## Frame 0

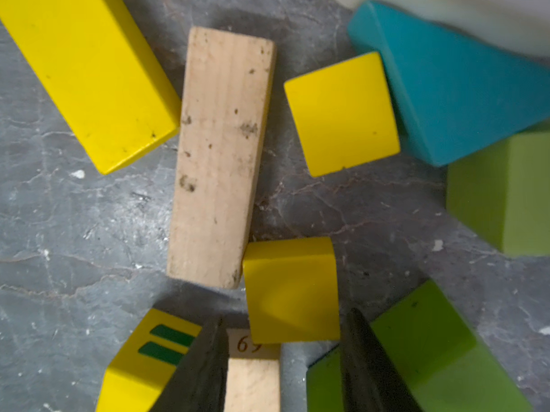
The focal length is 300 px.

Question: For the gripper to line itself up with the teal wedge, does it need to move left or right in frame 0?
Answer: right

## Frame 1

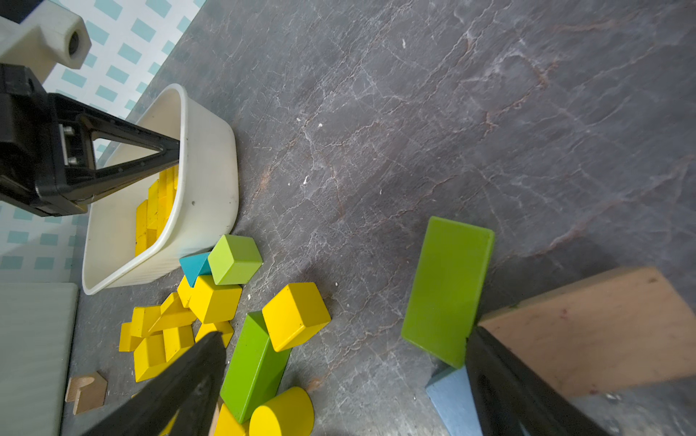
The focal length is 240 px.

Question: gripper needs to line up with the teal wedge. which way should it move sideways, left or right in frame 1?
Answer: left

